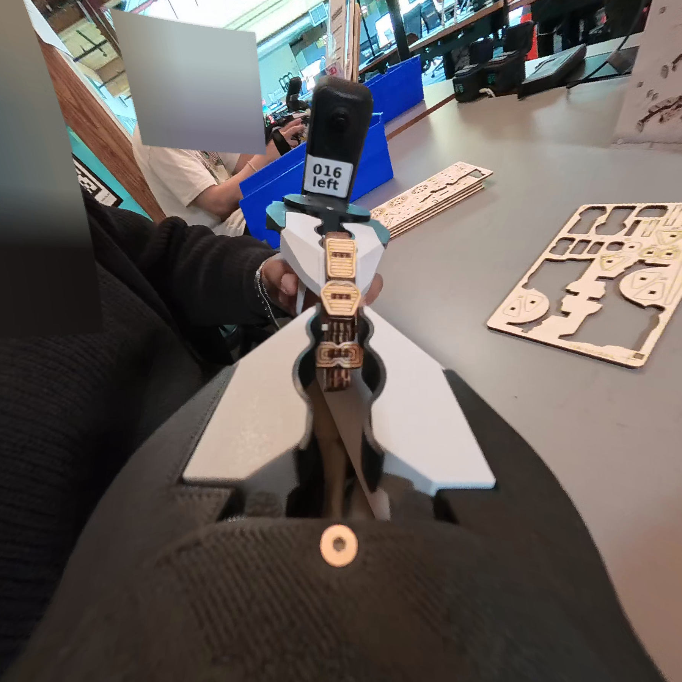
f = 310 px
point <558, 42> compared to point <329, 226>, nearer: point <329, 226>
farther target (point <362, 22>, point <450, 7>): point <362, 22>
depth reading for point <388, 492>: 7.7 centimeters
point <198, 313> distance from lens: 38.3 centimeters
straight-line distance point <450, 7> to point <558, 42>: 123.9 centimeters
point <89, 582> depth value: 5.0 centimeters
